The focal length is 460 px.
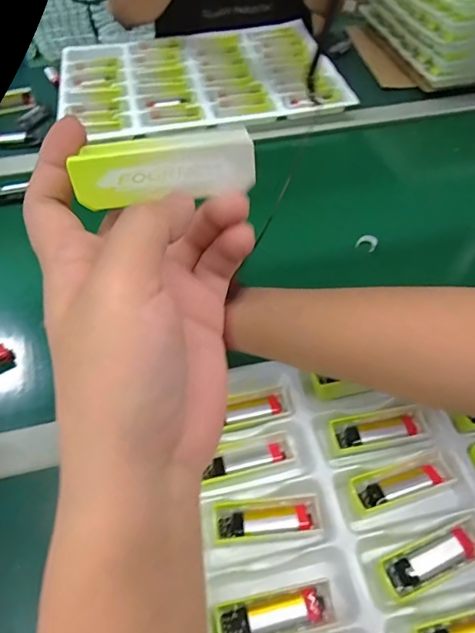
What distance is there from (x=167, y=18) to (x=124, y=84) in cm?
26.9

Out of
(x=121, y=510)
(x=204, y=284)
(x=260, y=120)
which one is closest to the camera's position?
(x=121, y=510)

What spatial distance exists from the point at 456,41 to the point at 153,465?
0.83 metres

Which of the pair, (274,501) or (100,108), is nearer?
(274,501)

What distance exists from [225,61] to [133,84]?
16.9 centimetres

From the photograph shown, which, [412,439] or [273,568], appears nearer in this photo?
[273,568]

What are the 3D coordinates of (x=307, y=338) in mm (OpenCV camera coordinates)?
(49, 15, 321)

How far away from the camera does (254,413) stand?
0.39 meters

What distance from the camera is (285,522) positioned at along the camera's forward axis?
0.34m

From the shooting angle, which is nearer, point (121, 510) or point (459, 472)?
point (121, 510)

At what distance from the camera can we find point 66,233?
189mm

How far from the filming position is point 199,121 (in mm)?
705

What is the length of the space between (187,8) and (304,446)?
900mm

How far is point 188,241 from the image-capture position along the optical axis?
0.717 ft

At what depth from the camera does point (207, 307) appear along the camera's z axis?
8.36 inches

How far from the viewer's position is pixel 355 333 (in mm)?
308

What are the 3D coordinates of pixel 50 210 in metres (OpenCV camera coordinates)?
(-0.081, -0.046, 0.199)

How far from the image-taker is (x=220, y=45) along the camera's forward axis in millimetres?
882

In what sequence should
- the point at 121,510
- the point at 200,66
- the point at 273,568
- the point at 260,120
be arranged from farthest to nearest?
1. the point at 200,66
2. the point at 260,120
3. the point at 273,568
4. the point at 121,510

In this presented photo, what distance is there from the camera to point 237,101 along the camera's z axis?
72.6 cm

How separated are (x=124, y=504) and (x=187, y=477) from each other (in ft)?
0.09

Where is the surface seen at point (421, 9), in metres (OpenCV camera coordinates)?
(0.314, -0.525, 0.785)

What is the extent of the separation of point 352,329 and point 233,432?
143 mm
